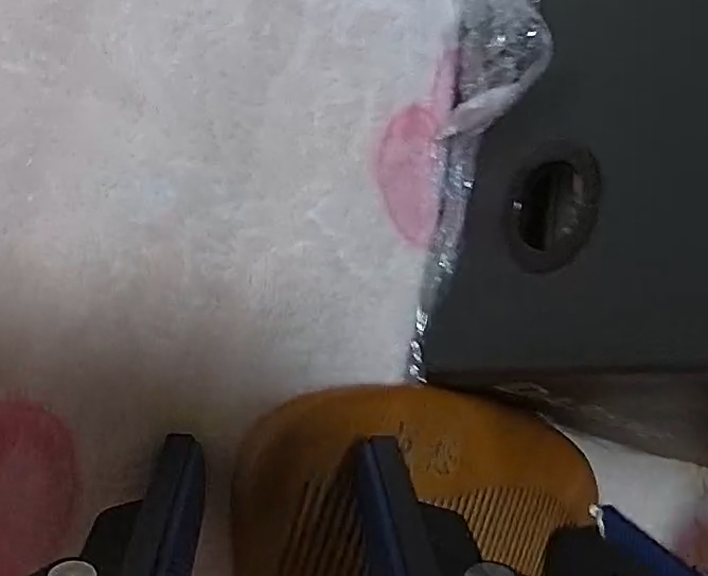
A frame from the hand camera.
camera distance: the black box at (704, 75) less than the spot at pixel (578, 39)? Yes.
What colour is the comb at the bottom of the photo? The comb is an orange-brown colour.
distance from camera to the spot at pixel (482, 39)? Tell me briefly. 15.0 cm or so.
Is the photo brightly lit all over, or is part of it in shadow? Part of it is in shadow
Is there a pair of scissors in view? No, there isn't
